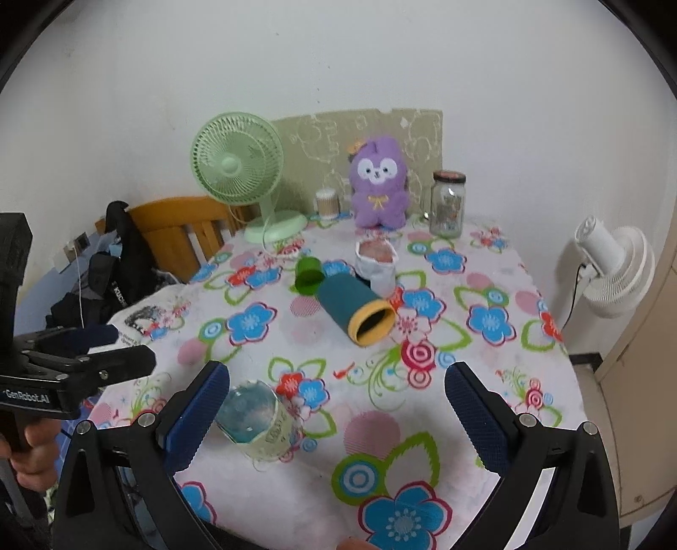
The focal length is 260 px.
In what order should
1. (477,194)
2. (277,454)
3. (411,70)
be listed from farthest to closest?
(477,194)
(411,70)
(277,454)

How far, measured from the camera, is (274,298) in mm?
435

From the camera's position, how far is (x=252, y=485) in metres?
0.20

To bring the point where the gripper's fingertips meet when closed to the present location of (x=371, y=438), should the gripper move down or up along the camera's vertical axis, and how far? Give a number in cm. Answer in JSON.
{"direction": "down", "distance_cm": 11.6}

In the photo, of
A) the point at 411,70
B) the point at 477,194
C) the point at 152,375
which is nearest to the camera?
the point at 152,375

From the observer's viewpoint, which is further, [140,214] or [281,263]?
[140,214]

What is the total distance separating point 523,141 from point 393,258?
0.52 m

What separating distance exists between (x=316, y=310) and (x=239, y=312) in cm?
13.4

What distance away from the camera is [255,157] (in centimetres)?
45.4

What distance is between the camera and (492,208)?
0.59 metres

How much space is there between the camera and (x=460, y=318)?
0.35 meters

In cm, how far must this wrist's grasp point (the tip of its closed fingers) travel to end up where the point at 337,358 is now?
20.1

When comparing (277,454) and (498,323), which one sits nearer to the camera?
(277,454)

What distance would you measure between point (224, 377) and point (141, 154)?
1024 mm

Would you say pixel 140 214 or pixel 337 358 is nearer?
pixel 337 358

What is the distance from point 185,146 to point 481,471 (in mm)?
1005

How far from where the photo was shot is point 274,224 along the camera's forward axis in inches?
25.30

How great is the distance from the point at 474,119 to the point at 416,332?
537 millimetres

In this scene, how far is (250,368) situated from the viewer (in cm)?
32.3

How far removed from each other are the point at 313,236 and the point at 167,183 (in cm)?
61.9

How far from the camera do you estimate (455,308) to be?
1.198ft

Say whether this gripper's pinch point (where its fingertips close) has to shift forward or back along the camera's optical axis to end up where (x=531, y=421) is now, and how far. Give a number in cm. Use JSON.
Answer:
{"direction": "back", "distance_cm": 7.0}

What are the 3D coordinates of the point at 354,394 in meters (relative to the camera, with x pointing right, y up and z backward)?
(0.021, -0.119, -0.279)

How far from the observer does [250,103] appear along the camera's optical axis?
54.2 cm

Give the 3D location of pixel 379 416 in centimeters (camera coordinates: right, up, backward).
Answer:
(4.6, -13.6, -25.3)

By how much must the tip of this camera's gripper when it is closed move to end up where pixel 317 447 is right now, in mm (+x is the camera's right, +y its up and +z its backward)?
(-20, -126, -103)

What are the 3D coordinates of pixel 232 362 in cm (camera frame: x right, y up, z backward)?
(-14.5, -10.1, -33.3)
